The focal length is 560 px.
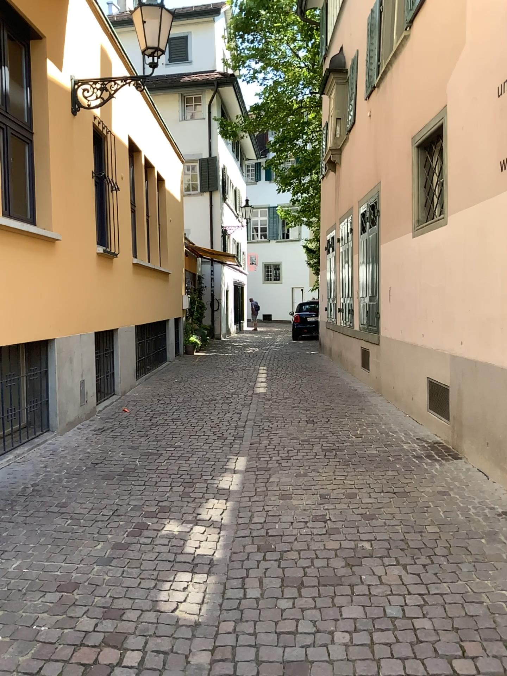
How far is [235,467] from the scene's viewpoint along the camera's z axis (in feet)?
16.0

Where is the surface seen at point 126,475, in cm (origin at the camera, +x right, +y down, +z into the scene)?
(-105, 114, 461)

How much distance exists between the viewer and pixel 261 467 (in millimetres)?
4863

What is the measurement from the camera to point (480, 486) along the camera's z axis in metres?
4.24

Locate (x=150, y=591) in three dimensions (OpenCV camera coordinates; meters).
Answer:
(-0.53, 1.29, 2.85)

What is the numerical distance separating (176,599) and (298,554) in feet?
2.59

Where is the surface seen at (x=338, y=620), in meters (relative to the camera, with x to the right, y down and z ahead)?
(0.38, 1.30, 2.58)

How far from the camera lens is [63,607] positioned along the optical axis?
8.86 feet

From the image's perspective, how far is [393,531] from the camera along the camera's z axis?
349cm

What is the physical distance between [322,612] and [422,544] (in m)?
0.93

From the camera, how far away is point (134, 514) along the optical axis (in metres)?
3.83

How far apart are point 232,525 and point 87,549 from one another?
921 mm

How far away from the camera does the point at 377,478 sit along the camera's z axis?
445cm

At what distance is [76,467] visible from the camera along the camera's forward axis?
15.6 feet

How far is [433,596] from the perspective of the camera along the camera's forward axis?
2736 mm
